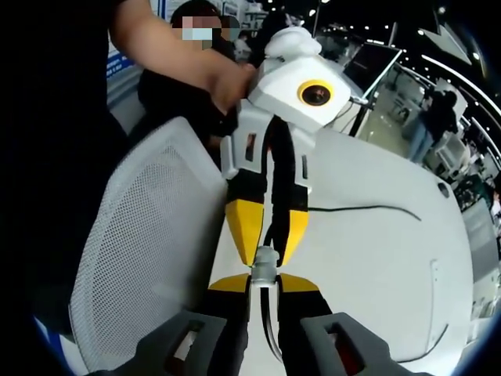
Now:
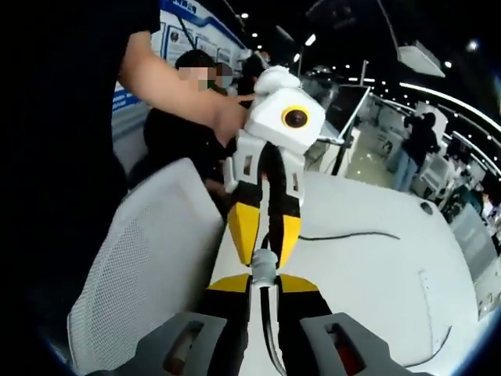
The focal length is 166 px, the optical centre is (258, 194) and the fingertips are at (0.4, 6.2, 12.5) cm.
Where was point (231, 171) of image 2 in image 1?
[230, 155]
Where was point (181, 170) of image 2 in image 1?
[175, 132]
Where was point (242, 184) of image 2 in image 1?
[243, 172]
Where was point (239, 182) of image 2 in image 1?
[240, 171]
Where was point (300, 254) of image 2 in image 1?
[314, 228]
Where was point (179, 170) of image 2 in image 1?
[173, 132]
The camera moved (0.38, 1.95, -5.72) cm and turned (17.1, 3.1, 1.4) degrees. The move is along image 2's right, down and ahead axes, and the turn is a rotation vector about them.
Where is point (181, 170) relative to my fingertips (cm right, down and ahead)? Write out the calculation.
Match in image 1: (175, 132)
Lens distortion: too large to triangulate
Depth ≈ 29.6 cm
Right of the camera ≈ -14.9 cm
Down from the camera ≈ -4.8 cm
From the fingertips = (right, down, depth) - fingertips = (-14.9, -4.8, 29.6) - (0.4, 6.2, 12.5) = (-15.3, -11.0, 17.1) cm
Between the fingers? no
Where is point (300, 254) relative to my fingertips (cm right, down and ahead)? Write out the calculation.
Match in image 1: (314, 228)
Lens distortion: too large to triangulate
Depth ≈ 33.5 cm
Right of the camera ≈ 9.3 cm
Down from the camera ≈ 12.8 cm
From the fingertips = (right, down, depth) - fingertips = (9.3, 12.8, 33.5) - (0.4, 6.2, 12.5) = (8.9, 6.6, 21.0) cm
Between the fingers? no
